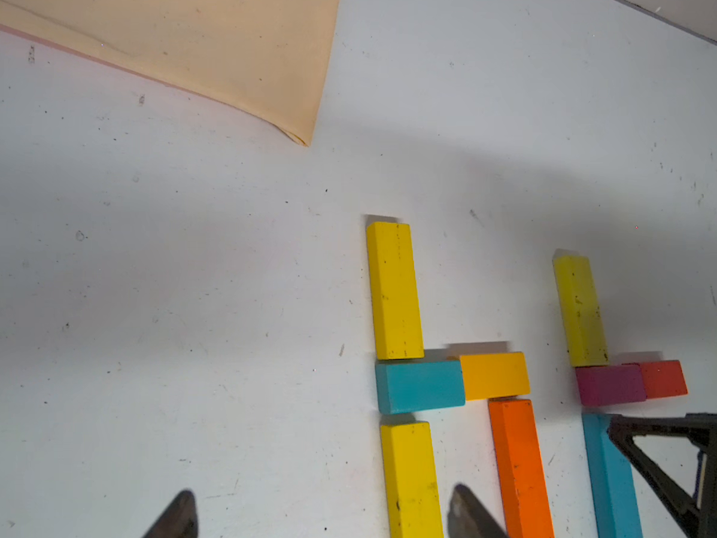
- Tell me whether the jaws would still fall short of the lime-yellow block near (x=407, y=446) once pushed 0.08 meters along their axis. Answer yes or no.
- Yes
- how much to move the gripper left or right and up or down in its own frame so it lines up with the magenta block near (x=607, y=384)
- The sideways and vertical offset from the gripper's axis to the magenta block near (x=607, y=384) is 0.234 meters to the right and 0.133 meters down.
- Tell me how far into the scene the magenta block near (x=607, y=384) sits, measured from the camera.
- Around 0.328 meters.
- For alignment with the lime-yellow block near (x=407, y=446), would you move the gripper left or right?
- Right!
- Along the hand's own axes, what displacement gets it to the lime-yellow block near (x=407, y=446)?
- Go 0.055 meters to the right, 0.115 meters down and 0.118 meters forward.
